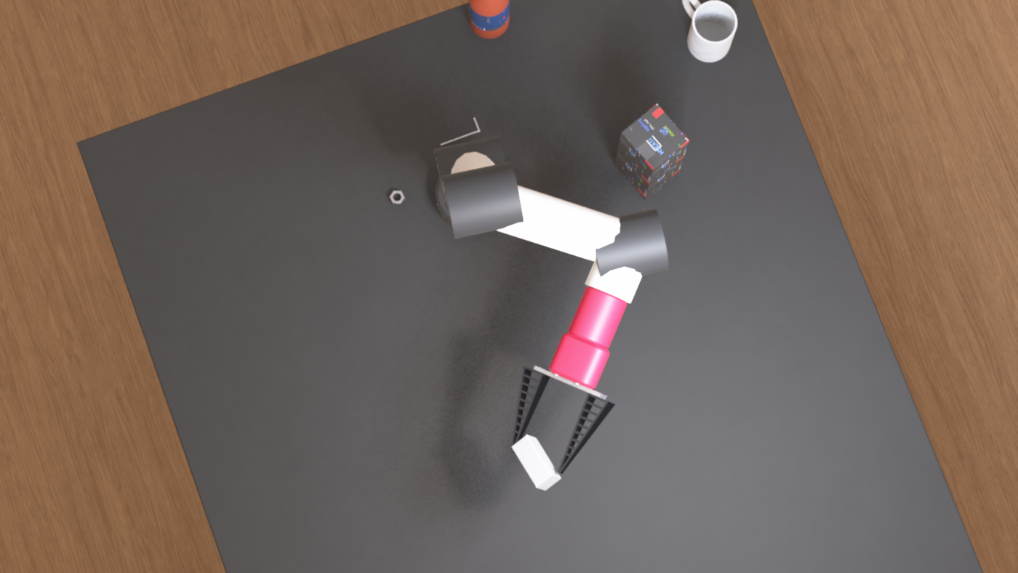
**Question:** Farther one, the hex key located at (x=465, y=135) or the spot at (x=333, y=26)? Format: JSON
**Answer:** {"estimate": "spot at (x=333, y=26)"}

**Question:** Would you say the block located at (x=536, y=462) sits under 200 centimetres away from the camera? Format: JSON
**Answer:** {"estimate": false}

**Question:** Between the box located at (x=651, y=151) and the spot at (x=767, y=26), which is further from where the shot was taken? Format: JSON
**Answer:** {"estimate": "spot at (x=767, y=26)"}

